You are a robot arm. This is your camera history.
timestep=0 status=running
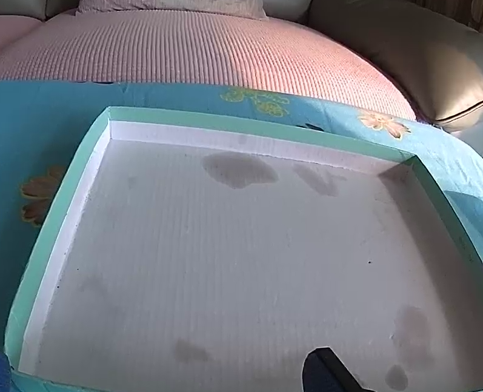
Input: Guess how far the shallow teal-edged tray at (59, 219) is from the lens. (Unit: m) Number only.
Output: 0.193
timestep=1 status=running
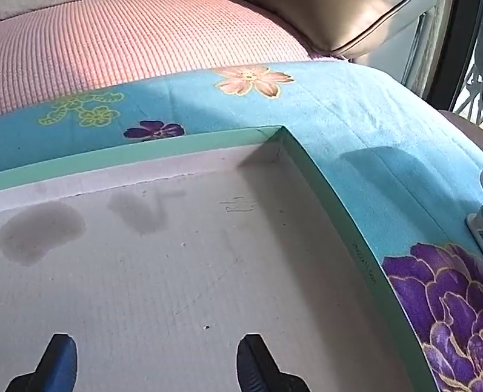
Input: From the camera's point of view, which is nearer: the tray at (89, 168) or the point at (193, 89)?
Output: tray at (89, 168)
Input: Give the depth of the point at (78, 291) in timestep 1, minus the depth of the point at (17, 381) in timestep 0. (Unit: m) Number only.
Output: 0.065
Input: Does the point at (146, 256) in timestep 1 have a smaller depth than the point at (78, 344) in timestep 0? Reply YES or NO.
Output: NO
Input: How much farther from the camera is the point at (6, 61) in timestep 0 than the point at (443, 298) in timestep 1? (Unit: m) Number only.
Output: 0.254
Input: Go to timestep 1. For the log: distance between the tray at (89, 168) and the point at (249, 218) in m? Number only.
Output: 0.110
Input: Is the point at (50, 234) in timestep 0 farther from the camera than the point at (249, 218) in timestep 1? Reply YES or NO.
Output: NO
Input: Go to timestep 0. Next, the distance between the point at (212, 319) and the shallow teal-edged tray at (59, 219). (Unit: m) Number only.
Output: 0.104
